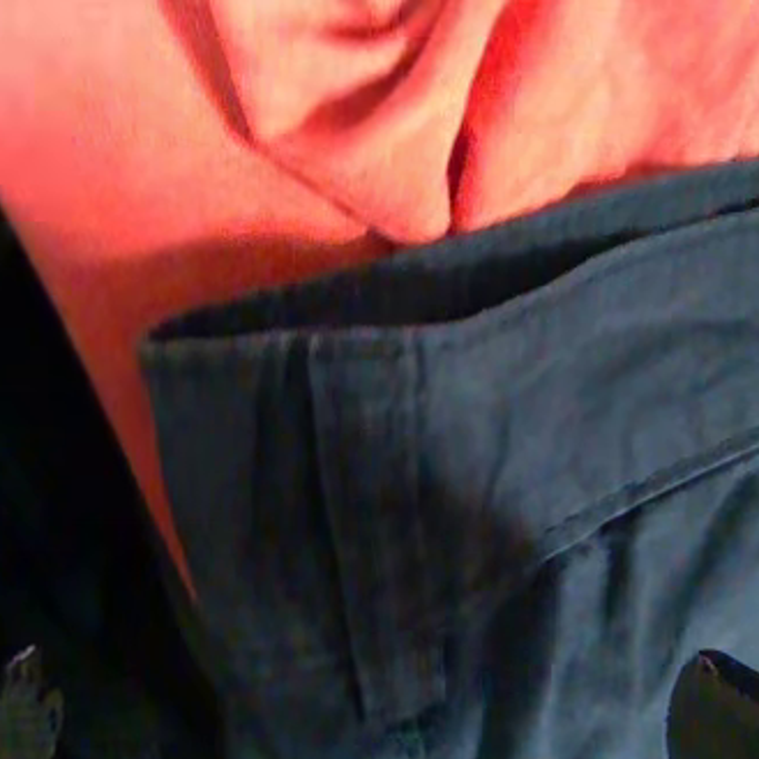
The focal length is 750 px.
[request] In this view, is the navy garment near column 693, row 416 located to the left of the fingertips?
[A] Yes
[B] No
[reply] [B] No
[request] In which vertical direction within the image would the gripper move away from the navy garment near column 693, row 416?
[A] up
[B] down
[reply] [B] down
